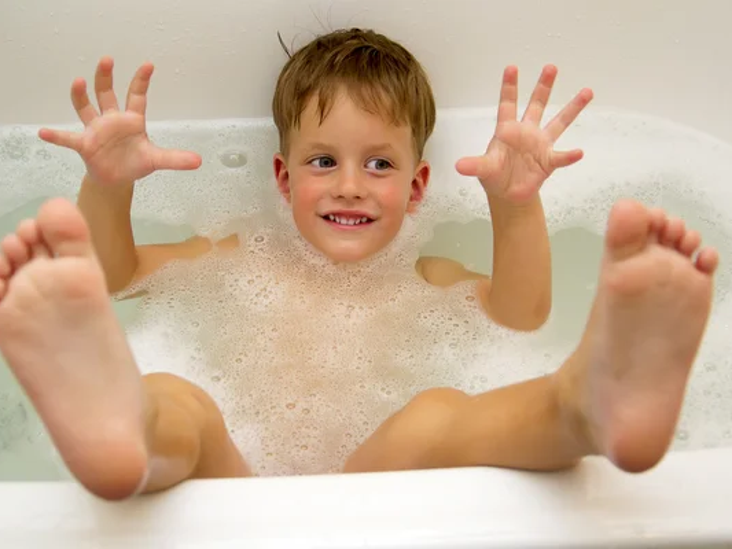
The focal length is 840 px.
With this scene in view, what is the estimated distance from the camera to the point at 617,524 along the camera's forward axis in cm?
66

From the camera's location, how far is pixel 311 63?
113 cm

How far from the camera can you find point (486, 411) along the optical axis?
2.65 ft

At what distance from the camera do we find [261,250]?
119 centimetres

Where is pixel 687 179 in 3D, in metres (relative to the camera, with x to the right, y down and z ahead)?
(0.51, -0.15, 1.35)

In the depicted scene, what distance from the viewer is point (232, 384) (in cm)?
105

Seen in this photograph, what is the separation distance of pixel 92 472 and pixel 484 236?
2.58 ft

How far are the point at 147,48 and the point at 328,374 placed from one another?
0.60 meters

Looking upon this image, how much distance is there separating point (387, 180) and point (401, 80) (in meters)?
0.15

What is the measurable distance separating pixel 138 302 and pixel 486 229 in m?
0.53

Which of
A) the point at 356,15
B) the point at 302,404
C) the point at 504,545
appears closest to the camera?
the point at 504,545

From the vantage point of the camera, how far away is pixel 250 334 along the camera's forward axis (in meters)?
1.10

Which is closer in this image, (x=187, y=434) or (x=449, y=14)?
(x=187, y=434)

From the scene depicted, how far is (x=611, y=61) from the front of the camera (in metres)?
1.37

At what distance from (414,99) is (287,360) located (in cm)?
38

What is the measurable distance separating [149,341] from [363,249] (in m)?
0.30

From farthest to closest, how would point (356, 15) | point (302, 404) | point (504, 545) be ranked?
point (356, 15) > point (302, 404) > point (504, 545)

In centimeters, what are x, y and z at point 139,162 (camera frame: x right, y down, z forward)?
(-27, -14, 101)

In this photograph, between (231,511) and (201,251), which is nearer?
(231,511)

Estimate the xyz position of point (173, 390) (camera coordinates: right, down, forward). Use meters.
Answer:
(-0.19, 0.11, 0.82)

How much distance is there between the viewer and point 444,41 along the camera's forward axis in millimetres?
1316

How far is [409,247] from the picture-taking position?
1228 mm

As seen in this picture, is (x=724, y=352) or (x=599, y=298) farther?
(x=724, y=352)
